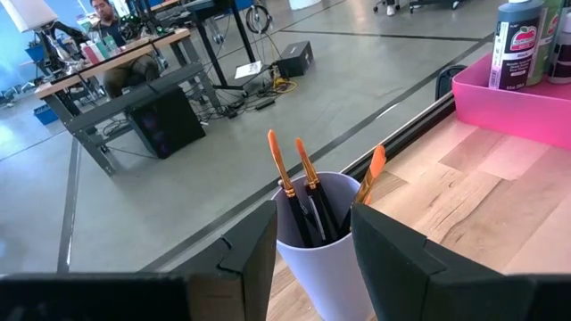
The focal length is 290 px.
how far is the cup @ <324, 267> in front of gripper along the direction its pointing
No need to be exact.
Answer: 6 centimeters
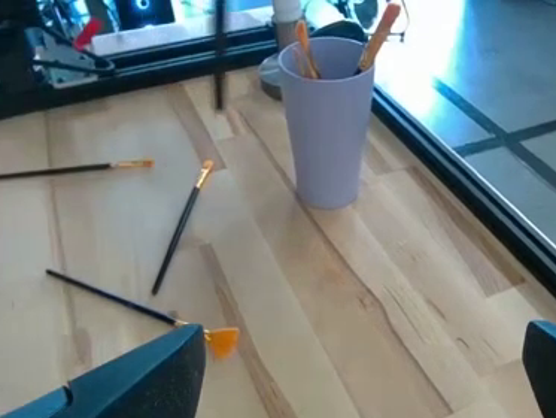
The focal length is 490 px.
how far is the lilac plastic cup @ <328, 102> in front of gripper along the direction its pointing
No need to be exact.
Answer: 29 centimeters
